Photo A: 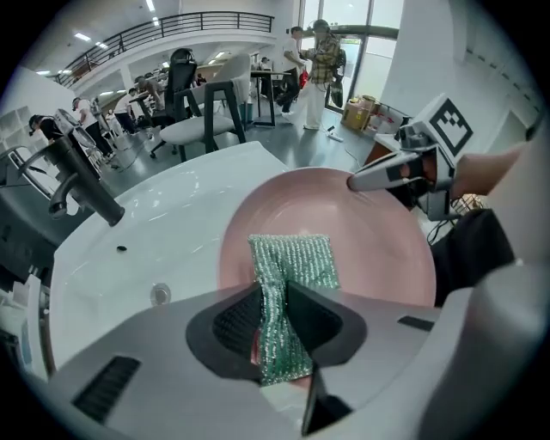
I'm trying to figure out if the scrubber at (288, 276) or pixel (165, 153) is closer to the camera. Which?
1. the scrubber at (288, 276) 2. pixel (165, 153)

1. the scrubber at (288, 276)

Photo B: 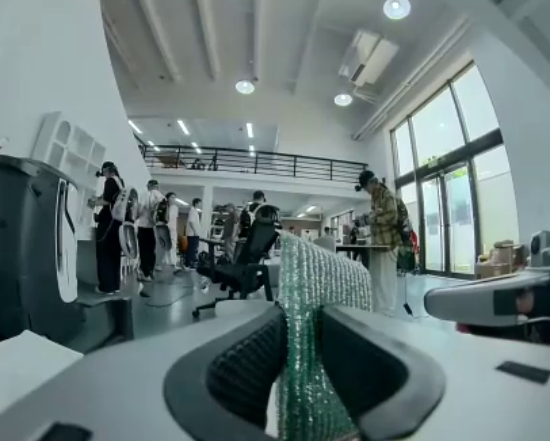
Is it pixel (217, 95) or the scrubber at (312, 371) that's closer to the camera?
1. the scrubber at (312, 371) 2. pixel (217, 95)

1. the scrubber at (312, 371)

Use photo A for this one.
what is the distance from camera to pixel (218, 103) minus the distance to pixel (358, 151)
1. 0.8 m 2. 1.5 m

1. 0.8 m

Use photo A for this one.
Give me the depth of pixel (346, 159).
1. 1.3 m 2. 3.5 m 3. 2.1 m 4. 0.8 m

1. 1.3 m

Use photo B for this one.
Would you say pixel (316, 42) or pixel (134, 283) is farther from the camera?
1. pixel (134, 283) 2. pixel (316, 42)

2. pixel (316, 42)

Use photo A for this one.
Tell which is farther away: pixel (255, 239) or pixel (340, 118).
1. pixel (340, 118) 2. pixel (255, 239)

1. pixel (340, 118)

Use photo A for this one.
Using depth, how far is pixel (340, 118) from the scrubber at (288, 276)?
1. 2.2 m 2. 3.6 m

2. 3.6 m

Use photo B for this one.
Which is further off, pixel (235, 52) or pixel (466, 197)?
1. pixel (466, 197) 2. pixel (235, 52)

2. pixel (235, 52)

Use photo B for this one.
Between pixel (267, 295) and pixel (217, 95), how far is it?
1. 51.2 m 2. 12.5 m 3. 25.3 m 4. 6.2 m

4. 6.2 m

